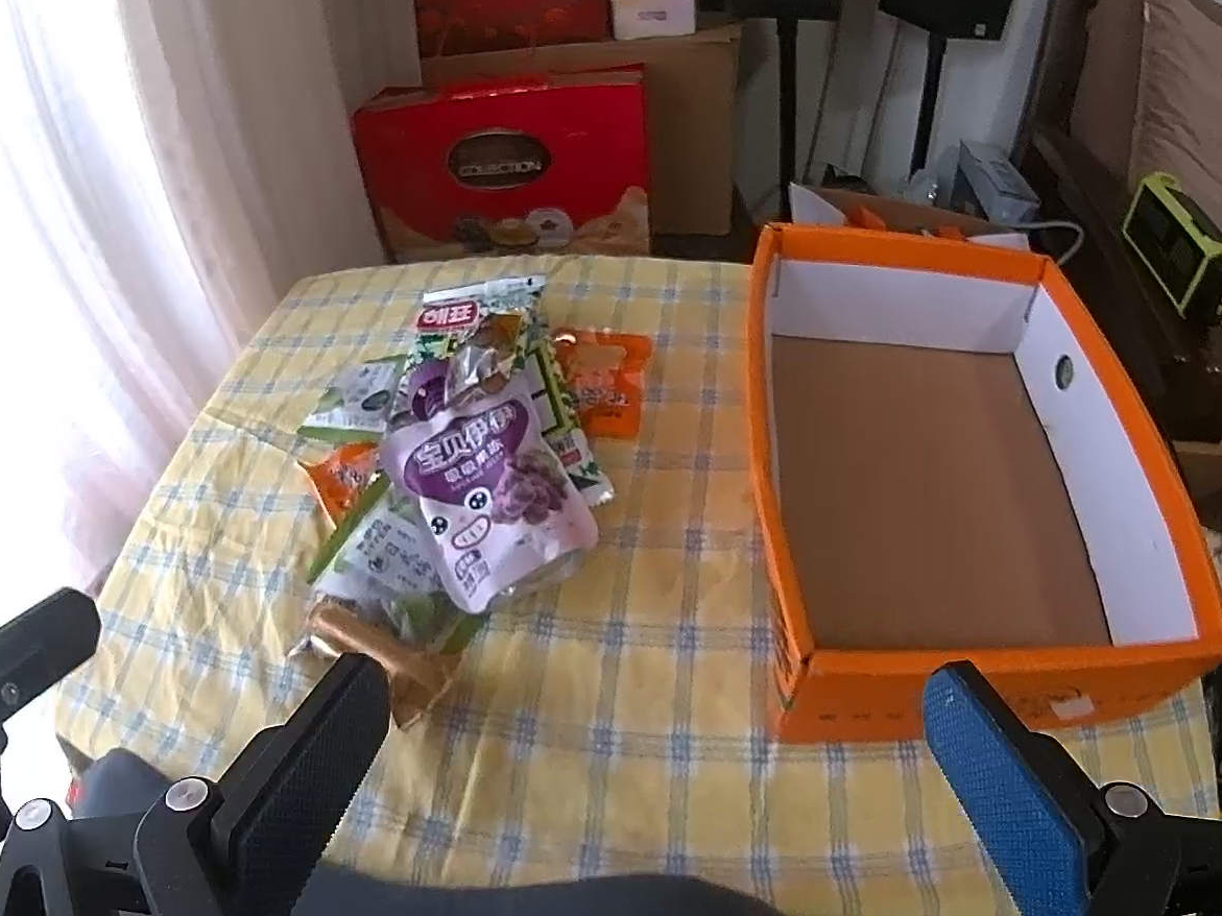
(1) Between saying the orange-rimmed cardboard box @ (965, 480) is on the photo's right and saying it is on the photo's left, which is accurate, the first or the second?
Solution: the first
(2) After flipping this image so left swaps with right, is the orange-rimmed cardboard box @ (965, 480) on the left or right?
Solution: left
